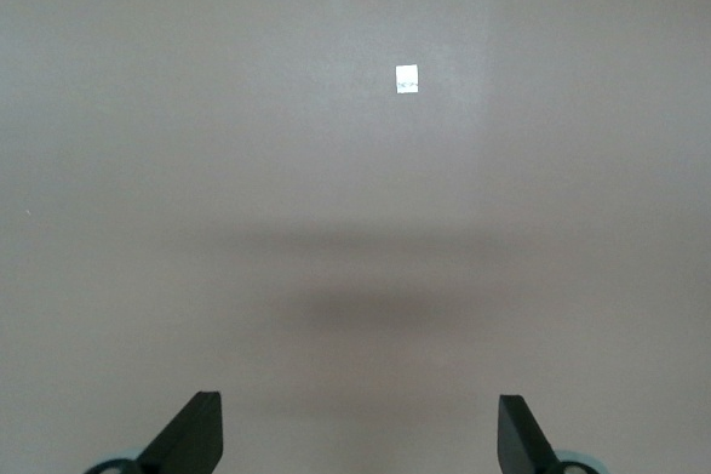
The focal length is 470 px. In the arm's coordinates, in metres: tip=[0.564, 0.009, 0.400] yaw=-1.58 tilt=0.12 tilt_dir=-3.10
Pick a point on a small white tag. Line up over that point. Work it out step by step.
Small white tag: pixel (405, 72)
Where the gripper would land: (380, 208)
Offset right in the image ≈ 0.031 m
Offset up in the image ≈ 0.154 m
Image right, in the arm's axes = (cos(yaw), sin(yaw)) = (cos(-1.58), sin(-1.58)) = (-0.009, -1.000)
Image up, in the arm's axes = (-sin(yaw), cos(yaw)) = (1.000, -0.009)
Move = offset right × image right + offset up × image up = 0.031 × (-0.009, -1.000) + 0.154 × (1.000, -0.009) = (0.154, -0.032) m
Target = tip + move = (0.564, 0.009) + (0.154, -0.032) = (0.718, -0.023) m
Distance to move = √(0.154² + (-0.032)²) = 0.157 m
Lined up to begin with (within 0.02 m)? 0.157 ≥ 0.02, so no
